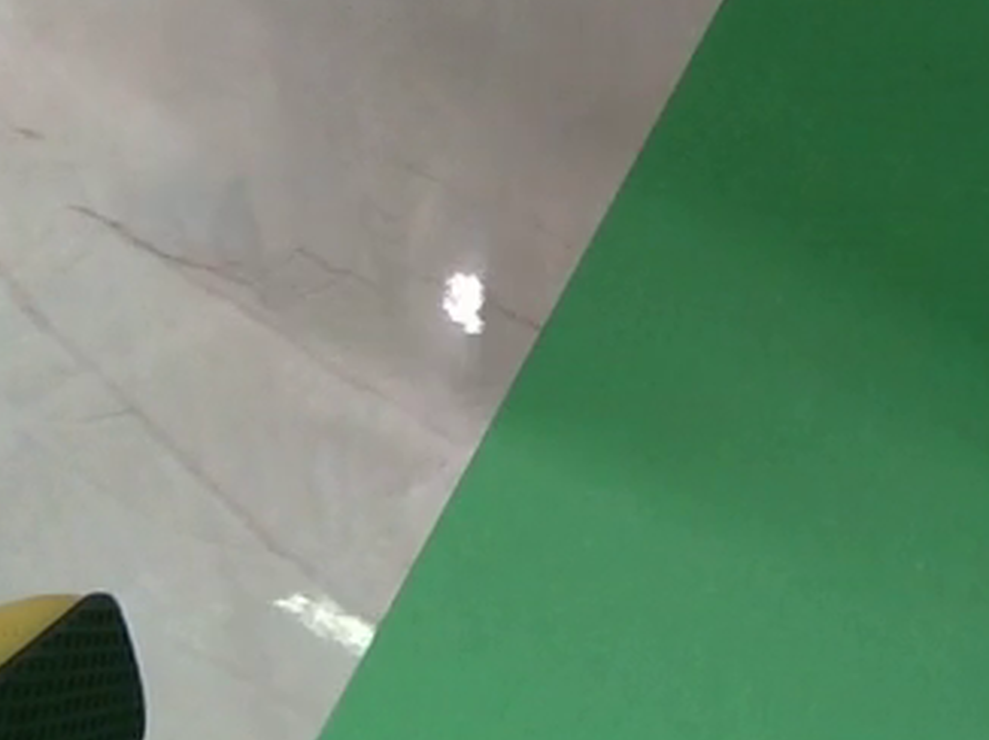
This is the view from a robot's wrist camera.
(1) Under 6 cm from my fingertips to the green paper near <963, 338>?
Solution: yes
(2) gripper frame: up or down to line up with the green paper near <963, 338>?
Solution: up
